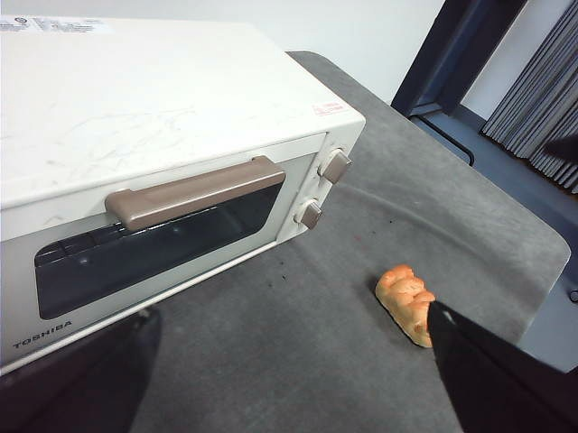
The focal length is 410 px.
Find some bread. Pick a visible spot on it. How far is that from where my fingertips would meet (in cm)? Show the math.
Where the fingertips would meet: pixel (299, 315), depth ≈ 12.3 cm
Bread: pixel (408, 303), depth ≈ 50.3 cm
Ahead = object depth - fingertip depth = 50.3 - 12.3 = 38.0 cm
Right of the fingertips ≈ 13.7 cm
Down from the fingertips ≈ 7.7 cm
Distance = sqrt(ahead^2 + right^2 + down^2) = sqrt(38.0^2 + 13.7^2 + 7.7^2) = 41.1 cm
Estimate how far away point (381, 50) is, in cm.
144.8
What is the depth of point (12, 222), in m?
0.22
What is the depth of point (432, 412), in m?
0.45
